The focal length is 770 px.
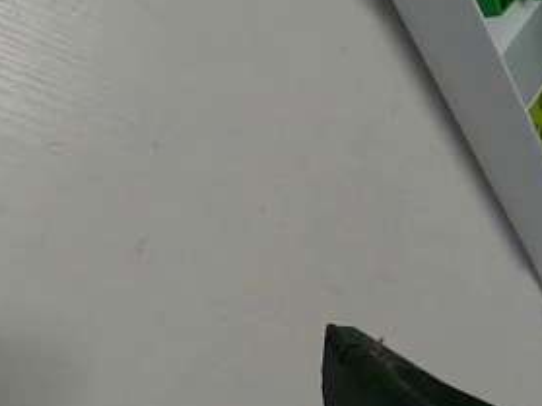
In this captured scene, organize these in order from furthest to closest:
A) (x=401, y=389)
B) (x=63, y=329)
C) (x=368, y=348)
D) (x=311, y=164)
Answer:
1. (x=311, y=164)
2. (x=63, y=329)
3. (x=368, y=348)
4. (x=401, y=389)

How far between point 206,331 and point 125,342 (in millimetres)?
37

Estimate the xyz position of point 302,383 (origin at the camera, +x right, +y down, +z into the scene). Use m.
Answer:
(0.013, 0.079, 0.335)

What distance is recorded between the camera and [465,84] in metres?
0.355

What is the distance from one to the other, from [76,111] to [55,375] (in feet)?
0.303

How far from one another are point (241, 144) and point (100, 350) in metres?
0.096

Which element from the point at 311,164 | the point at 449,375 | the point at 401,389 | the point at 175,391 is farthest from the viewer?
the point at 449,375

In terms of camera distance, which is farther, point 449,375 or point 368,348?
point 449,375

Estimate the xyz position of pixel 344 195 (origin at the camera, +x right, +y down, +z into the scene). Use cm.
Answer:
(3.0, -0.3, 34.0)

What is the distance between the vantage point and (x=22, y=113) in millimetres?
241

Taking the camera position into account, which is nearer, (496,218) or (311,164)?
(311,164)

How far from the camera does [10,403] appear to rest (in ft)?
0.811

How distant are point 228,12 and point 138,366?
0.136m

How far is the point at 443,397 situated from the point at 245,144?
0.672ft

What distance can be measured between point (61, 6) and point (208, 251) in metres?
0.106

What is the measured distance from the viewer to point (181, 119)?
0.925ft

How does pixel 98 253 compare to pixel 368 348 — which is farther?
pixel 98 253

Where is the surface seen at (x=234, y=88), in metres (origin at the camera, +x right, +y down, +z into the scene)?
(-0.015, -0.043, 0.296)

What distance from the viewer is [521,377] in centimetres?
44.3

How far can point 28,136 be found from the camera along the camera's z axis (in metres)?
0.243

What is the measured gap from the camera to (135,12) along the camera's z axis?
26.5 centimetres

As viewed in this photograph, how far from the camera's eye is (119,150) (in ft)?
0.873

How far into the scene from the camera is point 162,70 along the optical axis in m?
0.274
